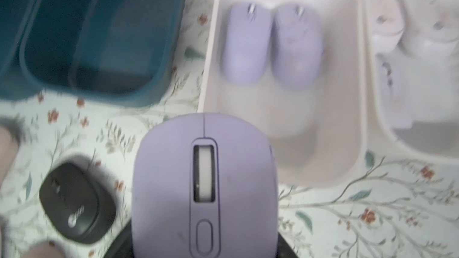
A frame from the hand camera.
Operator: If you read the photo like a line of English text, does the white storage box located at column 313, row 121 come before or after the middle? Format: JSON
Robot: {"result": "after"}
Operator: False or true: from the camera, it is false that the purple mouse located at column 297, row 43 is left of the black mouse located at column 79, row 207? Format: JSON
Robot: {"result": "true"}
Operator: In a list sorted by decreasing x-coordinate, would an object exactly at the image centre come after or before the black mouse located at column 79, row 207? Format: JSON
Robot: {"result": "before"}
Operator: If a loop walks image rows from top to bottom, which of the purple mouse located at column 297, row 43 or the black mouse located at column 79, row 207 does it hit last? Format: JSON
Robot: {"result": "the black mouse"}
